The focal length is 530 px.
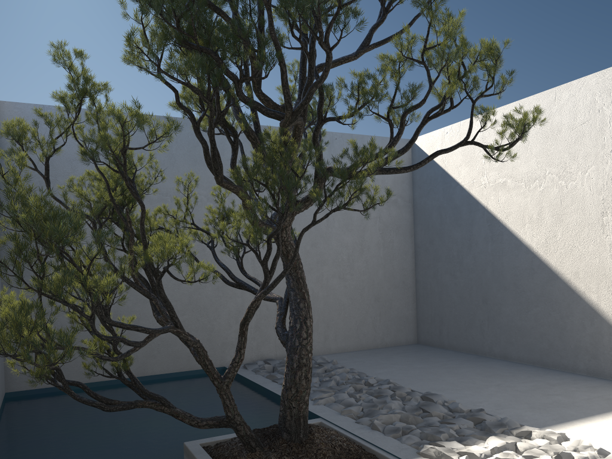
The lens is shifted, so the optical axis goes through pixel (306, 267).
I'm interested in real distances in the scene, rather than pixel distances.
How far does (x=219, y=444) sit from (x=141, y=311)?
2.65m

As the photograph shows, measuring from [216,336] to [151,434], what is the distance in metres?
2.21

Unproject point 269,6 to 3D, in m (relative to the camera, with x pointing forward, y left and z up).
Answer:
(1.93, 0.13, 0.96)

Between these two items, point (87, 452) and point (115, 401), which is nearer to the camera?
point (115, 401)

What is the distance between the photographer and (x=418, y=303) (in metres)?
7.08

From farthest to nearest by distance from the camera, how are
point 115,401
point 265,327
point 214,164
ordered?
point 265,327, point 115,401, point 214,164

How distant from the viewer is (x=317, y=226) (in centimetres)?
647

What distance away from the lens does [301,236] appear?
248cm

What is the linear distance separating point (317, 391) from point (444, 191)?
330 cm

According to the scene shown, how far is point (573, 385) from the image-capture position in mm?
4546

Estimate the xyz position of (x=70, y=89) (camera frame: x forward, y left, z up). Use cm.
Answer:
(248, 110, 83)

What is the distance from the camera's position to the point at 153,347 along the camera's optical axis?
559 centimetres

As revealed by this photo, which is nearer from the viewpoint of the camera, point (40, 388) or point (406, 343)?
point (40, 388)

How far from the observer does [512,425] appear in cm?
351

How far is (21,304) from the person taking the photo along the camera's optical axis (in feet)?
5.19

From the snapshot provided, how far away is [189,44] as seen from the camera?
84.8 inches

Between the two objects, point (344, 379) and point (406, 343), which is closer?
point (344, 379)

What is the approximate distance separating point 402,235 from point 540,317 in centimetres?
221

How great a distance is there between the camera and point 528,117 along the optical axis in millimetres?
2458

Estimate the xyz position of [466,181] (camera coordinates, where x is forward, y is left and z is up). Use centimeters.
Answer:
(622, -189, 102)

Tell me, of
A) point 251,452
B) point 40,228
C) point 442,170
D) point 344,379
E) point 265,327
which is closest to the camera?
point 40,228

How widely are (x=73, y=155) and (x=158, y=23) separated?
11.3 feet

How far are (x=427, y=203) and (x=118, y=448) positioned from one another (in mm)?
4844
